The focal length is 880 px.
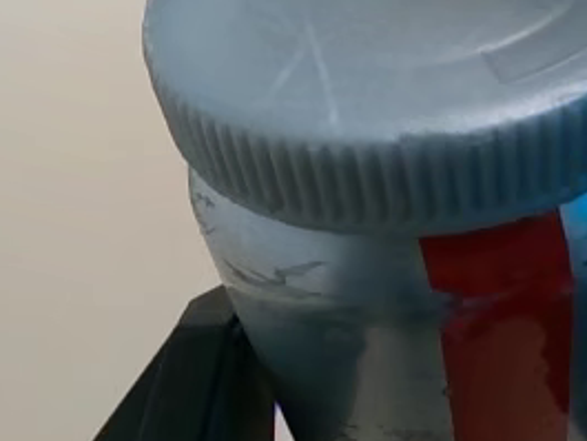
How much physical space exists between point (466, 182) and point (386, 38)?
1.7 cm

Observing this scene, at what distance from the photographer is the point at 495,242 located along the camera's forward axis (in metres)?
0.08

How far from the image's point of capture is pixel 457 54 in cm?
8.0

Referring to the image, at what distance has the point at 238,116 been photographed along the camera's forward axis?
8.1 centimetres

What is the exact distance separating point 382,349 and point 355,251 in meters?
0.01

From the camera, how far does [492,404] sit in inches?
3.79

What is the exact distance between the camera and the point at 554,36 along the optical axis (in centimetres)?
7.9

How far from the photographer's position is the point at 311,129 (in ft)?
0.26

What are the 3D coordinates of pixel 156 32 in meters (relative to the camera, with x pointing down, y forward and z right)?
(-0.019, 0.092, -0.014)

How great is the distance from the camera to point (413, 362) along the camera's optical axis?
9.3 cm

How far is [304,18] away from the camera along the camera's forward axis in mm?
89

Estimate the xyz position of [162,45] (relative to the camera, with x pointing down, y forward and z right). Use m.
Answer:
(-0.018, 0.090, -0.013)

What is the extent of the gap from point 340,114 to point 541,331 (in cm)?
3.3

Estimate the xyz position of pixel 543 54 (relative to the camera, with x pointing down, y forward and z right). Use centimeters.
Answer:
(-1.5, 7.8, 2.3)

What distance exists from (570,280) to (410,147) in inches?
0.95

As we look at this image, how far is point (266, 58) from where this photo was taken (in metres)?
0.09

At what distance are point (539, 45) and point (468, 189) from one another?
0.050ft
